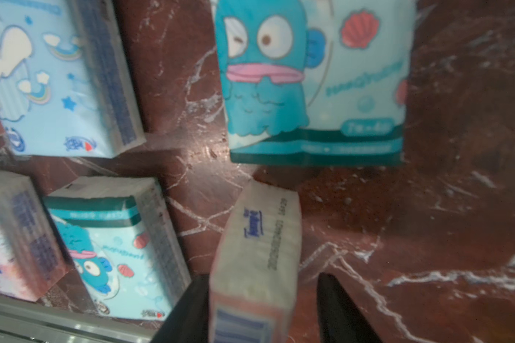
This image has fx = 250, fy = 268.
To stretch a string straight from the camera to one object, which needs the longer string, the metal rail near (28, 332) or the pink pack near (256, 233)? the metal rail
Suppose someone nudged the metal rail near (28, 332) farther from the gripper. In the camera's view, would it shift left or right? left
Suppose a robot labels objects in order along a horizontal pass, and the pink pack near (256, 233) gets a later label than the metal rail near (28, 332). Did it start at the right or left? left
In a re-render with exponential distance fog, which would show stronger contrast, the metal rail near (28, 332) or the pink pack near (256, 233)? the pink pack
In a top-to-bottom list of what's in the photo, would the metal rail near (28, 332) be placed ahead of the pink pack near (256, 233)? no
